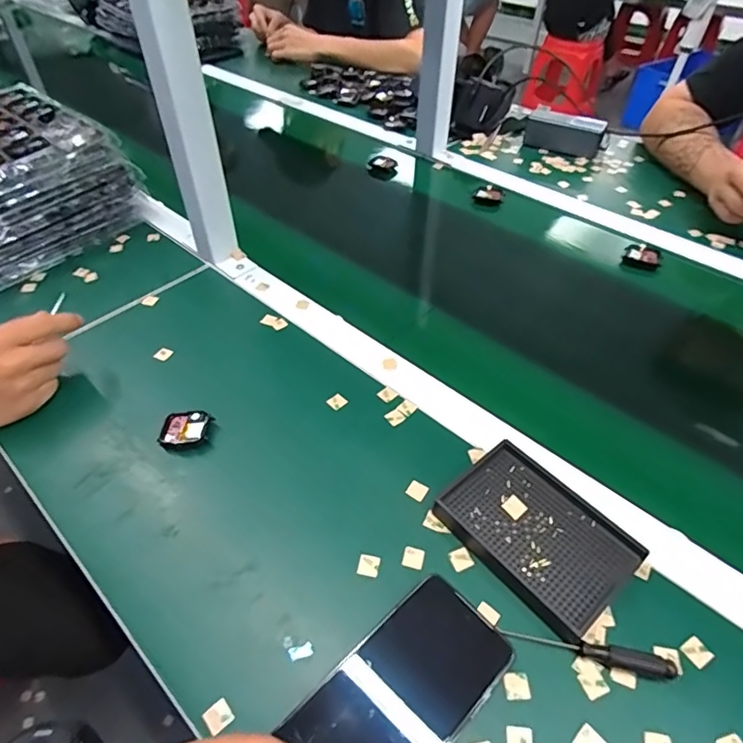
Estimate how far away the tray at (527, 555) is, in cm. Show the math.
Opposite edges: (457, 481), (610, 602)
Physical size across the view: about 15.4 cm
Size in the image = sqrt((610 - 457)^2 + (602 - 481)^2) = 195 px
Focal length: about 510 px
Distance = focal length * physical size / size in the image = 510 * 15.4 / 195 = 40.3 cm
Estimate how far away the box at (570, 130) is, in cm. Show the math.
Opposite edges: (525, 126), (602, 141)
Physical size across the view: about 14.1 cm
Size in the image = sqrt((602 - 525)^2 + (141 - 126)^2) = 78 px
Distance = focal length * physical size / size in the image = 510 * 14.1 / 78 = 92.2 cm
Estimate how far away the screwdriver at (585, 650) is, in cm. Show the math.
Opposite edges: (499, 630), (679, 674)
Physical size across the view: about 12.5 cm
Size in the image = sqrt((679 - 499)^2 + (674 - 630)^2) = 185 px
Distance = focal length * physical size / size in the image = 510 * 12.5 / 185 = 34.5 cm
